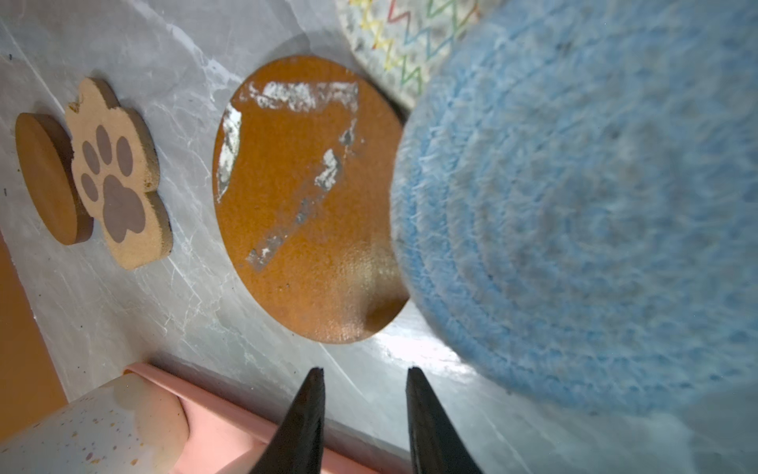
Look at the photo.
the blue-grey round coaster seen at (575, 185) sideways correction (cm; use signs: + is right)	+5.3
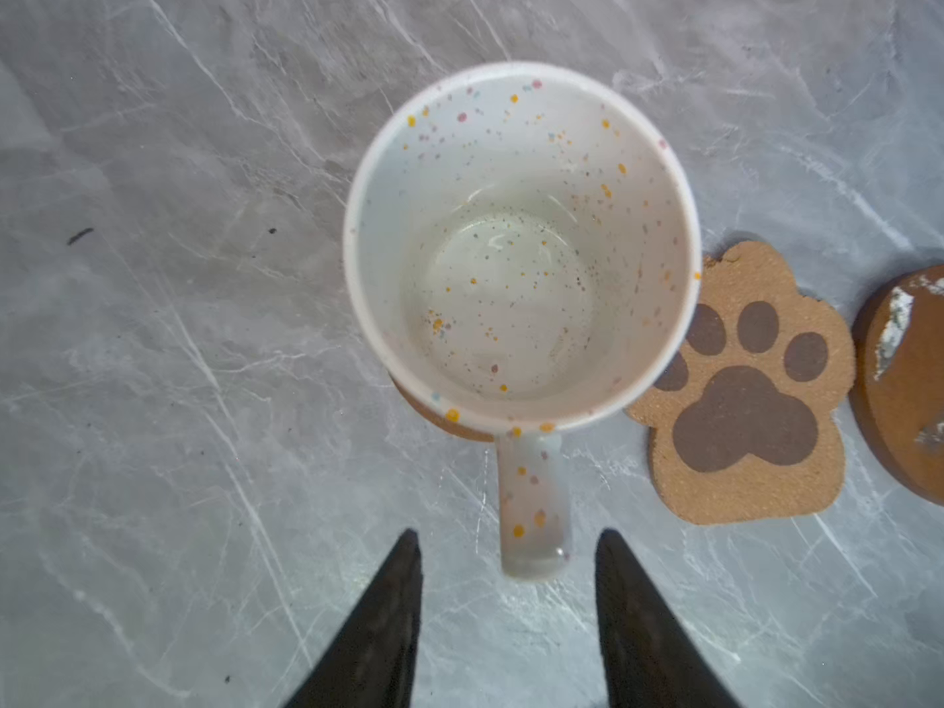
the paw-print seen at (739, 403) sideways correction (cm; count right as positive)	+10.9
